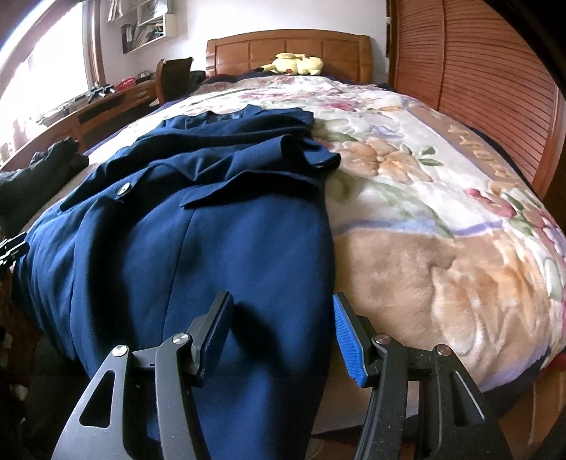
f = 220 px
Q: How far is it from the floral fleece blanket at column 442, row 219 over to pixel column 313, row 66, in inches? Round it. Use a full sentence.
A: Going straight from the floral fleece blanket at column 442, row 219 to pixel column 313, row 66 covers 63 in.
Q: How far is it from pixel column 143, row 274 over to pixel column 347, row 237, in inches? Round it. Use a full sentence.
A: Going straight from pixel column 143, row 274 to pixel column 347, row 237 covers 6 in.
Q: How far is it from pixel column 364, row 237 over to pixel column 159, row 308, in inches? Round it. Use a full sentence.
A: Going straight from pixel column 364, row 237 to pixel column 159, row 308 covers 6 in.
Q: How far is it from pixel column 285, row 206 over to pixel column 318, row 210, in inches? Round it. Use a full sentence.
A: Going straight from pixel column 285, row 206 to pixel column 318, row 210 covers 1 in.
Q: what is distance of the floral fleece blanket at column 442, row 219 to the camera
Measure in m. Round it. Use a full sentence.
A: Measured from the camera, the floral fleece blanket at column 442, row 219 is 0.19 m away.
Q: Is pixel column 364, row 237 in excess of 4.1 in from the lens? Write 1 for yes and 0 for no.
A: 1
